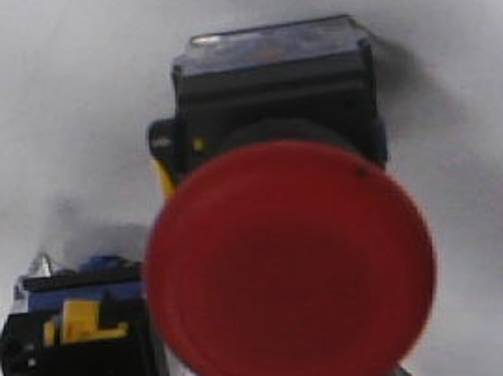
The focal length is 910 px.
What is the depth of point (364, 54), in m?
0.168
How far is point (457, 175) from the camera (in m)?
0.196
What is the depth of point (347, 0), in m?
0.182
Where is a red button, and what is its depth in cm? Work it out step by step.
Location: (293, 263)
Opposite edges: (146, 272), (435, 272)
Apparent span = 435 - 146 = 289 px
Physical span ~ 3.8 cm
Distance from the camera = focal length * physical span / apparent span = 910 * 3.8 / 289 = 12.0 cm
